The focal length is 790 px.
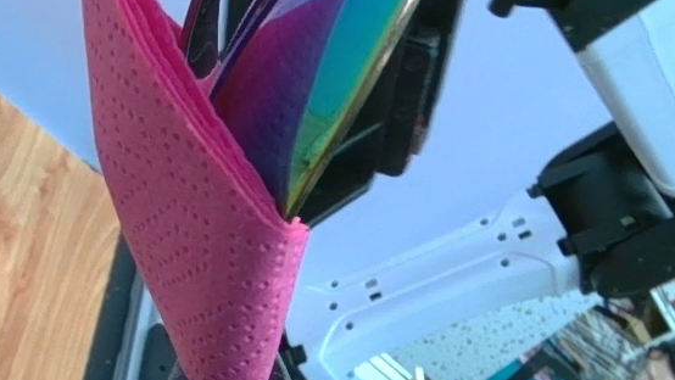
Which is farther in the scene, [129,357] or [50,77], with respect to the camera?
[50,77]

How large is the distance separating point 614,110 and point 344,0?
0.359m

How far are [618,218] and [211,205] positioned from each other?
45.4 cm

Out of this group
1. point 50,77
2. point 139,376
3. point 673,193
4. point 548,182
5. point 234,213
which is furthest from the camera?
point 50,77

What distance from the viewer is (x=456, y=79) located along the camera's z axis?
2.640ft

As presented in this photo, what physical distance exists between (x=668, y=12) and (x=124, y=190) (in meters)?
0.321

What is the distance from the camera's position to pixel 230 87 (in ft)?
0.335

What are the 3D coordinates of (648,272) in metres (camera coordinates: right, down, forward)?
(0.193, 0.053, 0.522)

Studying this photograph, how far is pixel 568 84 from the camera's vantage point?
2.708ft

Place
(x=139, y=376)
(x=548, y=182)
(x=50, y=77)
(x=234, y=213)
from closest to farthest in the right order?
(x=234, y=213), (x=548, y=182), (x=139, y=376), (x=50, y=77)

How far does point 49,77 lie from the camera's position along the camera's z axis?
29.05 inches

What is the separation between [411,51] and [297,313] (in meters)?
0.351

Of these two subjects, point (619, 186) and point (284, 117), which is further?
point (619, 186)

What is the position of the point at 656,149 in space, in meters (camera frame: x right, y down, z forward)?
(0.168, -0.020, 0.450)

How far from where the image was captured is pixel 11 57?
72.1 centimetres

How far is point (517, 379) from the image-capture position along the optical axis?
7.901ft

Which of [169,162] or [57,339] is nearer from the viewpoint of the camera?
[169,162]

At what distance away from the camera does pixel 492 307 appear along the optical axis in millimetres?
544

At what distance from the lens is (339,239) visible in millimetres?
902

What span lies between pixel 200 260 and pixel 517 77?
29.46 inches

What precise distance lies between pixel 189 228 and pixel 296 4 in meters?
0.030

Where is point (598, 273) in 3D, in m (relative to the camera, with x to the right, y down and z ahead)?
(0.161, 0.053, 0.515)

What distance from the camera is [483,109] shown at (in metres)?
0.828
